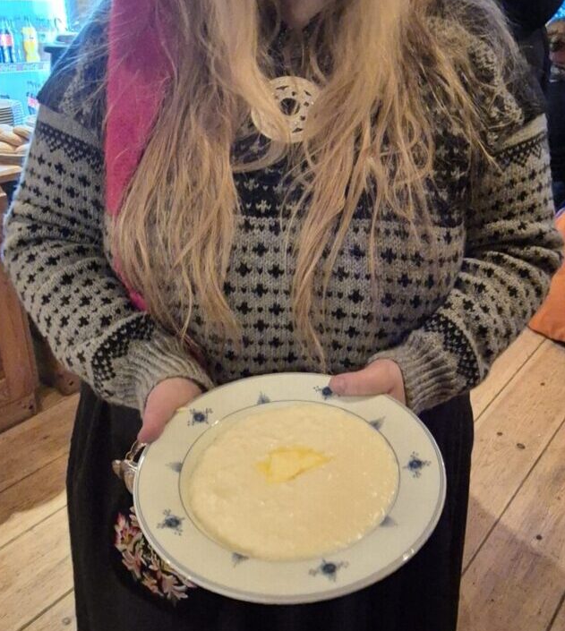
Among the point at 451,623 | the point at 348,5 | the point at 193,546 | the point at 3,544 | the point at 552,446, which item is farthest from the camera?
the point at 552,446

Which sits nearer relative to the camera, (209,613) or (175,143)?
(175,143)

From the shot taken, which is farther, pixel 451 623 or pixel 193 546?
pixel 451 623

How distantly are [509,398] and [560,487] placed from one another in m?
0.43

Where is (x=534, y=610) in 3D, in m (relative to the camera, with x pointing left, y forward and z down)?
(-0.60, 1.59, 0.69)

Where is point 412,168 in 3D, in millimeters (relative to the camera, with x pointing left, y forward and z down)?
(-155, 712, -179)

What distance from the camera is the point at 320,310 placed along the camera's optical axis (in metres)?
0.76

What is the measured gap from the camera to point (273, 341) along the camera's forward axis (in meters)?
0.78

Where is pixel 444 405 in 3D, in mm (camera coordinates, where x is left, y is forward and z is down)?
(-234, 911, 123)

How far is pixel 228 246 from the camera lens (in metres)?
0.73

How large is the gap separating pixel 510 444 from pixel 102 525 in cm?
157

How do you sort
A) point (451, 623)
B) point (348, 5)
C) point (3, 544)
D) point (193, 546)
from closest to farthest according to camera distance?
point (193, 546), point (348, 5), point (451, 623), point (3, 544)

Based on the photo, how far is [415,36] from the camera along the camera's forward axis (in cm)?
74

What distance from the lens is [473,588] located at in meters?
1.64

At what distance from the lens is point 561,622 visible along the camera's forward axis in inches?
61.4

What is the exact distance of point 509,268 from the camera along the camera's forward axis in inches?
30.9

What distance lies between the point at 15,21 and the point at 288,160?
3.16 metres

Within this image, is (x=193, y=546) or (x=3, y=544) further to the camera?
(x=3, y=544)

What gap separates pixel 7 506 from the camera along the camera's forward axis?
1.82 metres

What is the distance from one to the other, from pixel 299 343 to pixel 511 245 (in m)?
0.31

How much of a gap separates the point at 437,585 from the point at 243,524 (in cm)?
40

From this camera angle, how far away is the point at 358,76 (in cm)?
71

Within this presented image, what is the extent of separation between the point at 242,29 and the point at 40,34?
122 inches
